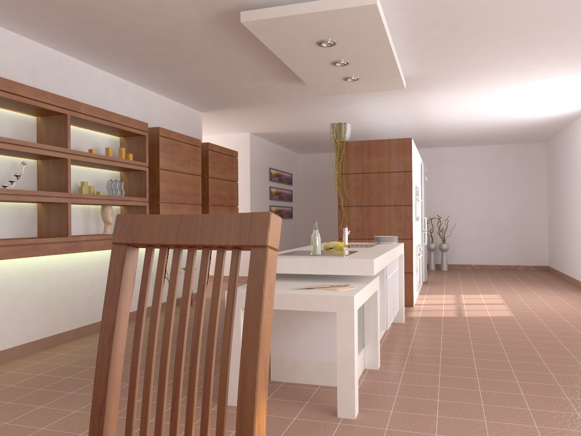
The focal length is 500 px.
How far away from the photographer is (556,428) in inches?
98.0

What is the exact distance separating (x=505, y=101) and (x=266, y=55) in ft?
11.3

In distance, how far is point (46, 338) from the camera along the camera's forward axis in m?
4.13

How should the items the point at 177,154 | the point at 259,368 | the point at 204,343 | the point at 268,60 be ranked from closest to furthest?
1. the point at 259,368
2. the point at 204,343
3. the point at 268,60
4. the point at 177,154

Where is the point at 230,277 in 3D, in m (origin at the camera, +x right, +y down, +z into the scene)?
(-0.10, 0.10, 0.81)

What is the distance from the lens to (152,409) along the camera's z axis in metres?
2.79

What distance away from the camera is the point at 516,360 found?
145 inches

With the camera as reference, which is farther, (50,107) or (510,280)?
(510,280)

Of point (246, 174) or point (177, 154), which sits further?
point (246, 174)

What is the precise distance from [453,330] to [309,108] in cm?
339

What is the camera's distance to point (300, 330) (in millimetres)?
3212

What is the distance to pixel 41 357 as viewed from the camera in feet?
12.7

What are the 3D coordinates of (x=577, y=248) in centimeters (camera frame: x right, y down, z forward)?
(430, 45, 752)

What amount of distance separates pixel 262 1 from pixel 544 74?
129 inches

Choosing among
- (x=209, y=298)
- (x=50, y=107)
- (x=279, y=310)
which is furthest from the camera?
(x=209, y=298)

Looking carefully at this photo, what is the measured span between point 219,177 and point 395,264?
2743 millimetres

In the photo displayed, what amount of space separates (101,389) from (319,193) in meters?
10.4

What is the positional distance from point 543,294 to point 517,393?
431 cm

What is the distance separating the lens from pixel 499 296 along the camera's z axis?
671 cm

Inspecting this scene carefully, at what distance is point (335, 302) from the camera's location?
266 centimetres

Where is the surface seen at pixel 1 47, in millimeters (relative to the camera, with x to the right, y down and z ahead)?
(-2151, -1265, 3745)

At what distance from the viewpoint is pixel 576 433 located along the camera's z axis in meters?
2.43

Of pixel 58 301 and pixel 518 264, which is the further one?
pixel 518 264
